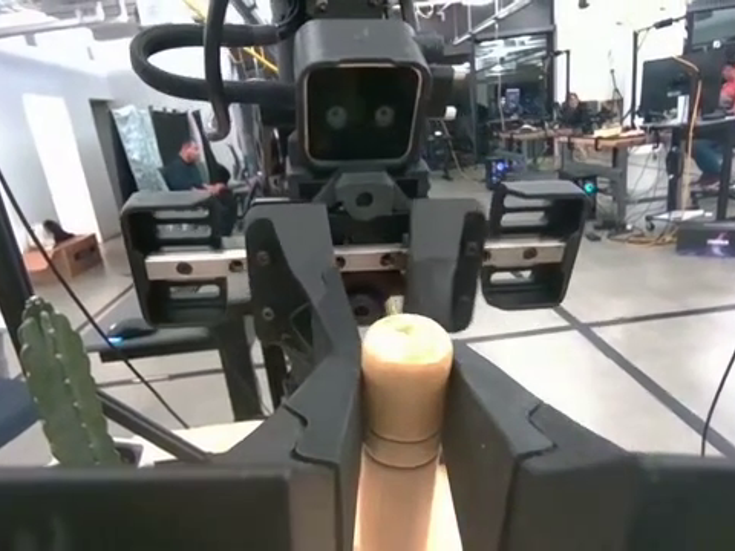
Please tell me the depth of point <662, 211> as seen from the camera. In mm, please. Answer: ~4791mm
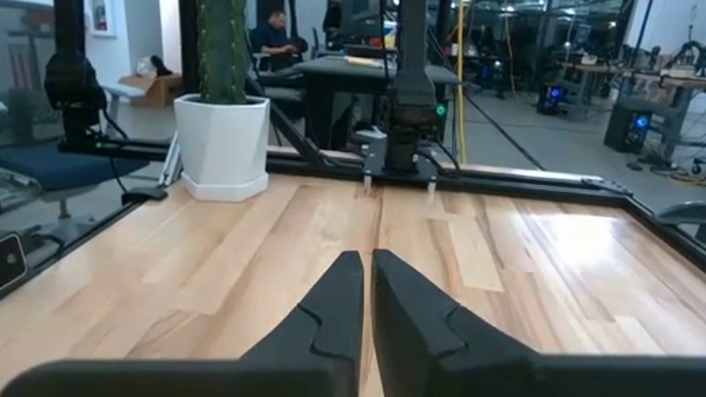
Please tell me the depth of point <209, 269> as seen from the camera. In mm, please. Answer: ~454mm
